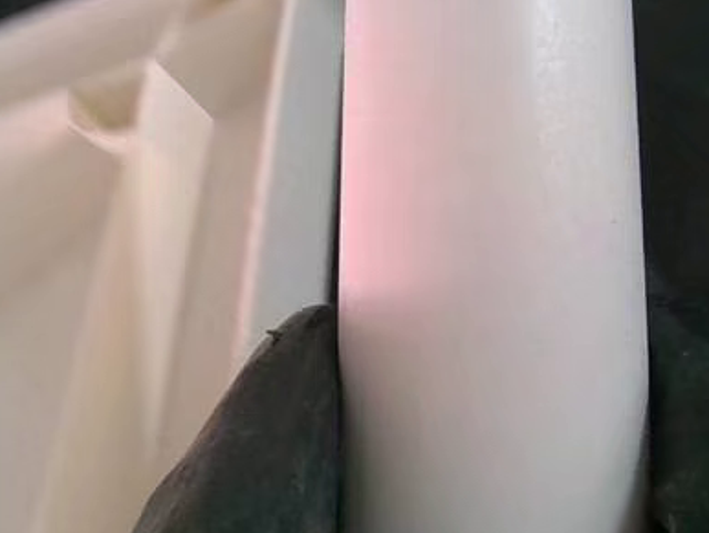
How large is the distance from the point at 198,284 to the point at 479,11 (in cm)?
14.2

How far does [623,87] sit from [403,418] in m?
0.044

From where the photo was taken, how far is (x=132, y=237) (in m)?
0.231

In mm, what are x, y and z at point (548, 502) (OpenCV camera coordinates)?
(18, 22, 67)

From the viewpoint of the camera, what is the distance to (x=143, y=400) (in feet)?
0.626

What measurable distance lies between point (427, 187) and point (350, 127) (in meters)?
0.015

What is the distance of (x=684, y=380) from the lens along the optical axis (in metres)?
0.069

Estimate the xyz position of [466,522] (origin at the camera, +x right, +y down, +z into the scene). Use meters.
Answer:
(0.011, 0.024, 0.068)

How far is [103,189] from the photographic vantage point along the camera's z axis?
249 millimetres

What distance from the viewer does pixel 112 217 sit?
240 millimetres

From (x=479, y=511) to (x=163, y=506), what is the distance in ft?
0.093

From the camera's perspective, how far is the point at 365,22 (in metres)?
0.085

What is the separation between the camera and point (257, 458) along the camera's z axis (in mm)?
66

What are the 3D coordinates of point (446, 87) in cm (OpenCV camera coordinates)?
(1.0, -1.9, 7.7)

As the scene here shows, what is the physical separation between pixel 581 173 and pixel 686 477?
31 millimetres

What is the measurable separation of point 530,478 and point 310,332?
29 mm

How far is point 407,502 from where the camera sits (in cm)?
7.2

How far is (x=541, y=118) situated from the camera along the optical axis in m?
0.075
